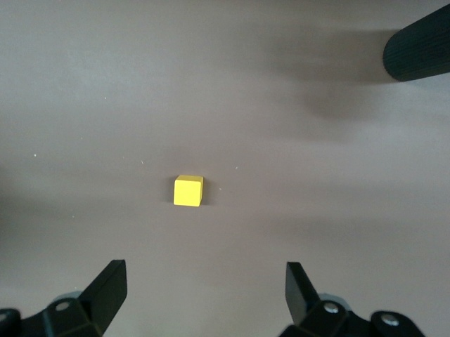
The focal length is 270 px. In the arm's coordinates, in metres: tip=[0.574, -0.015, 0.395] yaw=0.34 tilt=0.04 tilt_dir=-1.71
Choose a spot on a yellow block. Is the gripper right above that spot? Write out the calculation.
Yellow block: at (188, 192)
Going straight down, the gripper lands at: (223, 169)
Gap right in the image ≈ -0.065 m
Gap up in the image ≈ -0.037 m
Image right, in the arm's axes = (cos(yaw), sin(yaw)) = (cos(0.34), sin(0.34)) = (0.943, 0.333)
Image up, in the arm's axes = (-sin(yaw), cos(yaw)) = (-0.333, 0.943)
Move = gap right · image right + gap up · image up = -0.065 · (0.943, 0.333) + (-0.037) · (-0.333, 0.943) = (-0.049, -0.057) m
New position = tip + move = (0.574, -0.015) + (-0.049, -0.057) = (0.525, -0.072) m
Length of the move = √((-0.049)² + (-0.057)²) = 0.075 m
Lined up (within 0.02 m)? 0.075 ≥ 0.02, so no
